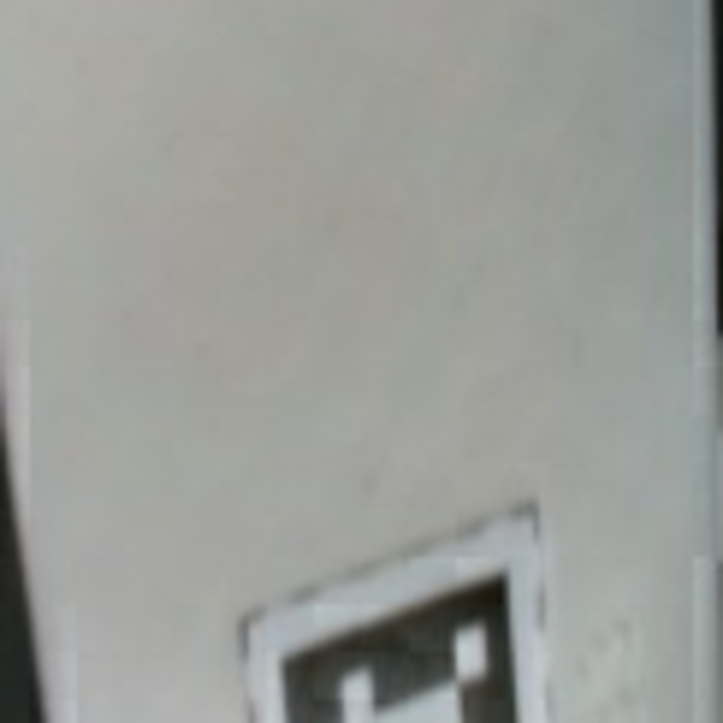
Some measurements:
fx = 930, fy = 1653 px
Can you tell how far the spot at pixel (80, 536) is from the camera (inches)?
2.9 inches
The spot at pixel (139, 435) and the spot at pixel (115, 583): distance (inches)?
0.3 inches
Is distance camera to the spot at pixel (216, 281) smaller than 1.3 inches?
no
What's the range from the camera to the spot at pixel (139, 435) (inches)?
2.9 inches
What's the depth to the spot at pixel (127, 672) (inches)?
3.0 inches
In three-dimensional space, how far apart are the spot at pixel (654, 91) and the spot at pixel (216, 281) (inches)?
1.4 inches
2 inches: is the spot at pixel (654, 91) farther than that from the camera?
yes
